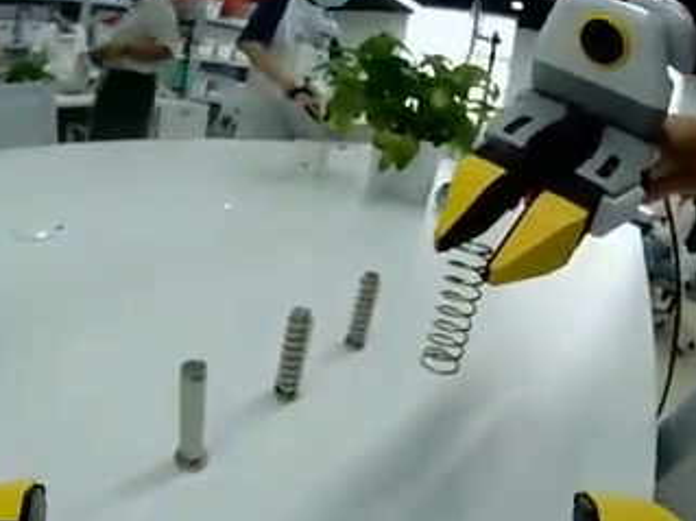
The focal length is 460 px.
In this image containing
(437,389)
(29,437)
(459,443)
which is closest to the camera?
(29,437)

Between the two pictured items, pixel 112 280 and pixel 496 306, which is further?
pixel 496 306

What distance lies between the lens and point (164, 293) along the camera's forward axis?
0.360 meters

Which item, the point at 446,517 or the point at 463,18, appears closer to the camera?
the point at 446,517

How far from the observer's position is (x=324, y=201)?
775 millimetres

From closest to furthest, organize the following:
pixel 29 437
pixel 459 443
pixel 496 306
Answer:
pixel 29 437, pixel 459 443, pixel 496 306

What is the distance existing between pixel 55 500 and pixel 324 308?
26.9 cm

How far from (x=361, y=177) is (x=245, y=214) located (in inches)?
20.41

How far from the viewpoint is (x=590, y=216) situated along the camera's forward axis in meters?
0.171

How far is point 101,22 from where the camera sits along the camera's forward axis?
398.5 centimetres

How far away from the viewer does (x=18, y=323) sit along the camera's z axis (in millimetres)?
267

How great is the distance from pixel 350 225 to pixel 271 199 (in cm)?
14.3

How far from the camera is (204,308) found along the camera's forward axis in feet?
1.148

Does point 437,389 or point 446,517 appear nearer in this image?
point 446,517

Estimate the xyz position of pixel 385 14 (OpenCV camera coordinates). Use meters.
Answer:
(0.522, -3.257, 5.482)

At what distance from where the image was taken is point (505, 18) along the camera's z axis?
4.851 metres

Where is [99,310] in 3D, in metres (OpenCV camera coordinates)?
(-0.187, 0.036, 0.311)

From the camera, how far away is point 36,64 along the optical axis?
101.26 inches

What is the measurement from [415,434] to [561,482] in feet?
0.314

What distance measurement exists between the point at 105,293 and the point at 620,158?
36.7 cm

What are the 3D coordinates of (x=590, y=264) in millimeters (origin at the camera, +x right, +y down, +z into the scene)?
(440, 4, 758)

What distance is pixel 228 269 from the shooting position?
43.0cm

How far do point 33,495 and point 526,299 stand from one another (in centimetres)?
51.6
